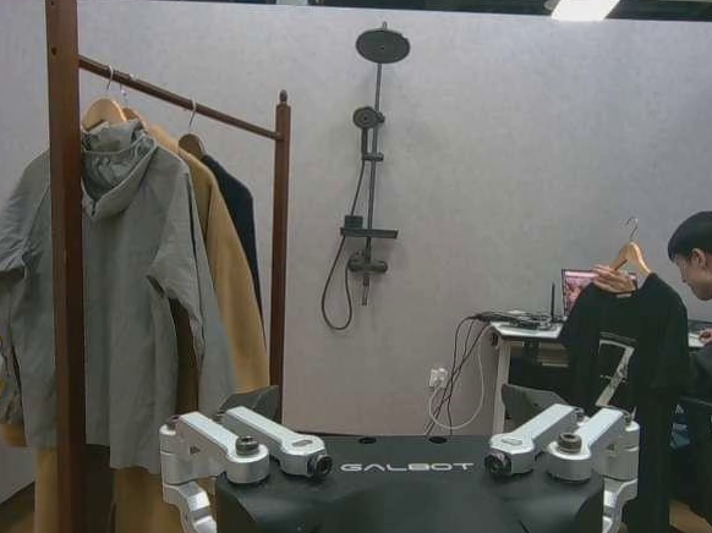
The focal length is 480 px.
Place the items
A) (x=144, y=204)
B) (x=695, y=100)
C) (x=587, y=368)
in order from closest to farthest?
(x=144, y=204), (x=587, y=368), (x=695, y=100)

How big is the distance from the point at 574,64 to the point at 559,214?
72.2cm

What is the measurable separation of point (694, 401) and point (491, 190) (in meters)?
1.368

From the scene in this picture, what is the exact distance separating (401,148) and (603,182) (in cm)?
100.5

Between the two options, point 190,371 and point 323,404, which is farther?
point 323,404

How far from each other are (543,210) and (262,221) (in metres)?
1.403

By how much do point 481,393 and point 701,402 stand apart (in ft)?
3.989

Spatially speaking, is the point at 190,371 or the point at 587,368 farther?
the point at 587,368

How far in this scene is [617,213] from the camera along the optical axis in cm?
234.5

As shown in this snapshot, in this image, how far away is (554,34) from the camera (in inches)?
91.15

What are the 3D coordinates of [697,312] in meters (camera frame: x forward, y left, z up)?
(2.329, -1.701, -0.228)

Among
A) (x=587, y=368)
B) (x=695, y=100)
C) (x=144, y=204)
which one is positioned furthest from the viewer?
(x=695, y=100)

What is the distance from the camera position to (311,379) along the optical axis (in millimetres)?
2498

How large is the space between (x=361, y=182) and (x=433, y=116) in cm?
47.8

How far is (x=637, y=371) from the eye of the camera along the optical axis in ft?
4.069

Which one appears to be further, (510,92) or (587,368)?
(510,92)

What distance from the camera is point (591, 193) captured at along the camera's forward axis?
234.8 cm

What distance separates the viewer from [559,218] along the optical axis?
2.365 metres

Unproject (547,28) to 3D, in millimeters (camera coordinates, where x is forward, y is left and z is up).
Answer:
(2316, -921, 1143)

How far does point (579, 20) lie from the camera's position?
7.531 ft

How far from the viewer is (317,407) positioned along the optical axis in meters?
2.506

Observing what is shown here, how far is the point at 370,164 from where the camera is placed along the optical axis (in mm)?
2408

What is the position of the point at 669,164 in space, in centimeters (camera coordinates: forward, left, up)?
(231.4, -153.2, 49.9)
